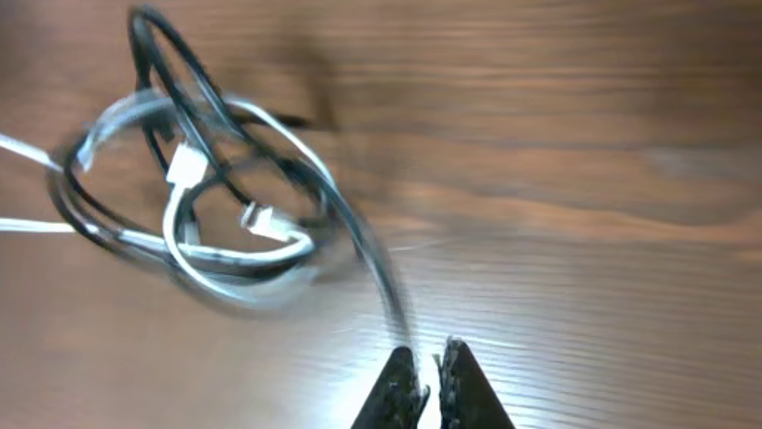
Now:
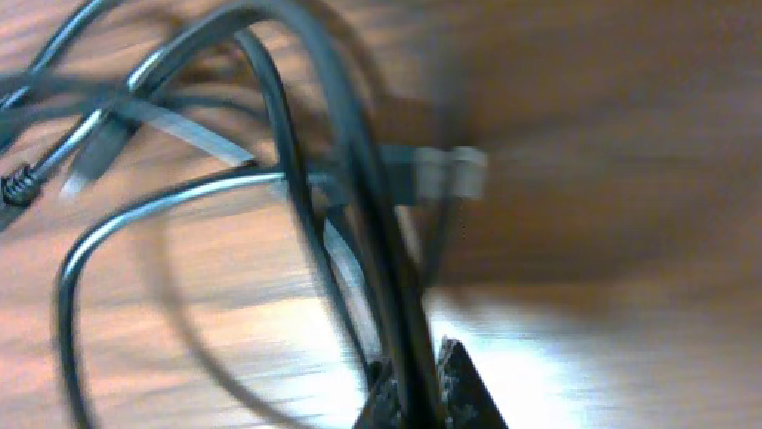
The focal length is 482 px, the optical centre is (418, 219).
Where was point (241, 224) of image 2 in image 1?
[487, 155]
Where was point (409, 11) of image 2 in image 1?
[609, 75]
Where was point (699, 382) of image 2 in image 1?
[704, 287]
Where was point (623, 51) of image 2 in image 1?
[708, 120]
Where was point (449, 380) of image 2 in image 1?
on the gripper
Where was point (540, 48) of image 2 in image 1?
[669, 109]
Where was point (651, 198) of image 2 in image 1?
[704, 192]
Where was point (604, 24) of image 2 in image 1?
[702, 106]
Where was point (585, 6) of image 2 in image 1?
[696, 96]
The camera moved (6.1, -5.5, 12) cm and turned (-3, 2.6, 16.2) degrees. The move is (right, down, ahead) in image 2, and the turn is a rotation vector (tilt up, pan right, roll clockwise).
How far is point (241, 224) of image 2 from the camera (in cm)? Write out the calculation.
In image 1: (487, 155)
Lens distortion: small
Corrected for the turn = (487, 155) rotated by (3, -2.6, -16.2) degrees = (441, 116)
Shift in x = 441 − 241 = 200 px
Pixels from centre = 441 − 418 = 23 px
Depth = (focal length × move right − pixels from centre × move ahead) / shift = (482 × 6.1 − 23 × 12) / 200 = (2940.2 − 276) / 200 = 2664.2 / 200 = 13.3 cm
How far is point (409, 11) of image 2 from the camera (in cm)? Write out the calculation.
In image 1: (609, 75)
Lens distortion: small
Corrected for the turn = (609, 75) rotated by (3, -2.6, -16.2) degrees = (537, 5)
Shift in x = 537 − 409 = 128 px
Pixels from centre = 537 − 418 = 119 px
Depth = (focal length × move right − pixels from centre × move ahead) / shift = (482 × 6.1 − 119 × 12) / 128 = (2940.2 − 1428) / 128 = 1512.2 / 128 = 11.8 cm
